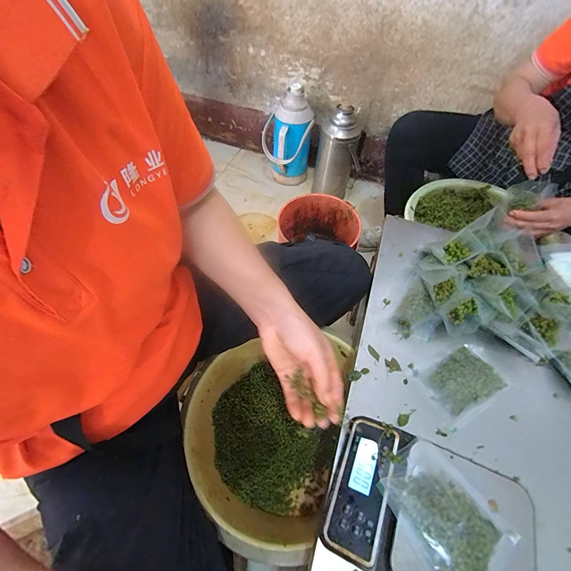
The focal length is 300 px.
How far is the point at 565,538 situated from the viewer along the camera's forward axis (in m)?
0.373

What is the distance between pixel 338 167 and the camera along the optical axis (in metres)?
1.161

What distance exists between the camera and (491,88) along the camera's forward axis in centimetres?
96.5

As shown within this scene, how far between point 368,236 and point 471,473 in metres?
0.887

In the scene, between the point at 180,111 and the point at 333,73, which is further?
the point at 333,73

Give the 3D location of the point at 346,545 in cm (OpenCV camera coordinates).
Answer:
(6.9, 29.1, 33.5)

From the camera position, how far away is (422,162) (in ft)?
2.786

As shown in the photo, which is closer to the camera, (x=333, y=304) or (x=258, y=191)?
(x=333, y=304)

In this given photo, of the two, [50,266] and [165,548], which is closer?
[50,266]

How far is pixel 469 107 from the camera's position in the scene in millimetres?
1023

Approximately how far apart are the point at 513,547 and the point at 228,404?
0.461 metres

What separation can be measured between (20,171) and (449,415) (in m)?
0.536

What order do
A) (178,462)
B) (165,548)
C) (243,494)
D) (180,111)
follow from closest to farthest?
1. (180,111)
2. (165,548)
3. (178,462)
4. (243,494)

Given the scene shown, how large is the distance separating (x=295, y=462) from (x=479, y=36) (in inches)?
49.18

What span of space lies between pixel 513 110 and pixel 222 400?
861mm

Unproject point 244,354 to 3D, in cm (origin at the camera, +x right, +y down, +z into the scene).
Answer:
(-8.7, 14.7, 63.7)

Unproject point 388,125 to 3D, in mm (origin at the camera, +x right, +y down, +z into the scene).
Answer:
(401, -620, 1158)

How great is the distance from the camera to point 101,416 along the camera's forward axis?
0.345m

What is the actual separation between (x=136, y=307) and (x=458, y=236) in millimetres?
515

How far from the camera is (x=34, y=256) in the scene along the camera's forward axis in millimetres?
206

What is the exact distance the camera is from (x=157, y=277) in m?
0.329

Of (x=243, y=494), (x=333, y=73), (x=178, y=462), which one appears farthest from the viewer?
(x=333, y=73)

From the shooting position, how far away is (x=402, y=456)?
36.4 cm
